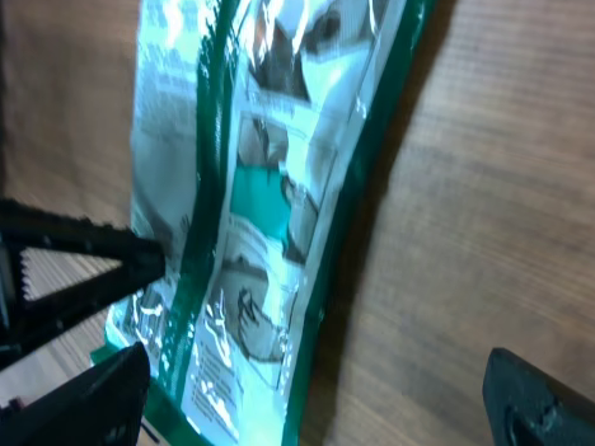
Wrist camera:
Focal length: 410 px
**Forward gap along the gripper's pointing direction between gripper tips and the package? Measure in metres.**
The fingertips would draw even with the package after a forward move of 0.069m.

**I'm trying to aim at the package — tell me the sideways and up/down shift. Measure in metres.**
Aligning the claw with the package in the gripper's frame takes 0.017m left and 0.049m up.

